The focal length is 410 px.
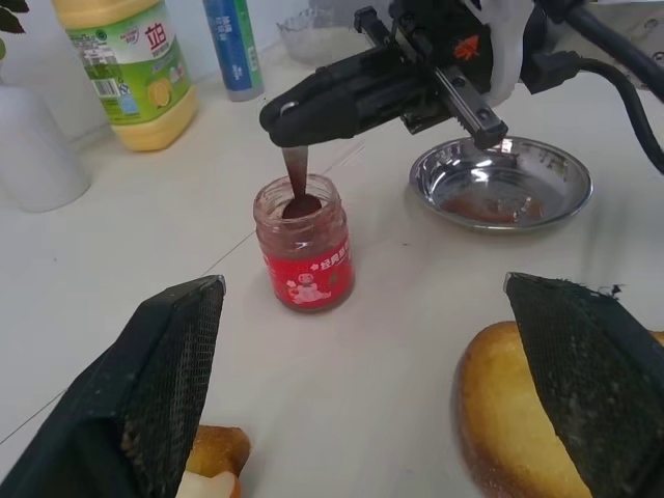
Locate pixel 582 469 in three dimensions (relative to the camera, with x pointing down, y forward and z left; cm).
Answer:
(3.9, 7.3, -4.5)

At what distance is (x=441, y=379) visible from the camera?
0.236m

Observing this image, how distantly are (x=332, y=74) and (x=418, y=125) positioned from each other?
5.1 centimetres

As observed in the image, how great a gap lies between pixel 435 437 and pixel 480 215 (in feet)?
0.631

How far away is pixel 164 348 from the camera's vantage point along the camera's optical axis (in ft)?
0.218

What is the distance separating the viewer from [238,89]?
62.1cm

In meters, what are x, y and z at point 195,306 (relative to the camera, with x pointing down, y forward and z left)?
(0.011, 0.081, 0.026)

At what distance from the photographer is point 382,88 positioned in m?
0.188

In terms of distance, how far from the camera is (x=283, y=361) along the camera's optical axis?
26.0 cm

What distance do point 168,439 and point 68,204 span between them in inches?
18.51

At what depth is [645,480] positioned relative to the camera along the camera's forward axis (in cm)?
6.0

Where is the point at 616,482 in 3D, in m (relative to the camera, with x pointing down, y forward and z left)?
(0.036, 0.064, -0.045)

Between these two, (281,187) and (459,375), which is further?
(281,187)

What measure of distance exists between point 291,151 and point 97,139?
1.613 ft

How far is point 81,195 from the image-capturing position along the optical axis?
46.1 centimetres

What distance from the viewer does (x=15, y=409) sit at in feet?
0.852

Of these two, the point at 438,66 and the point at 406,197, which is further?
the point at 406,197

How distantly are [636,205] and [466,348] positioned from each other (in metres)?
0.213

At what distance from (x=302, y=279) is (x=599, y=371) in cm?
20.5

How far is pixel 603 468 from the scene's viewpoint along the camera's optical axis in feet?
0.219

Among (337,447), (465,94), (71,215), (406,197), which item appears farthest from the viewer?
(71,215)

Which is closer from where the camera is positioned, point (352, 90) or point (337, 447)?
point (352, 90)

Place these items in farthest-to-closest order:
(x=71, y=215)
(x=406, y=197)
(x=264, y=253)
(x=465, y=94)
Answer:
(x=71, y=215) → (x=406, y=197) → (x=264, y=253) → (x=465, y=94)
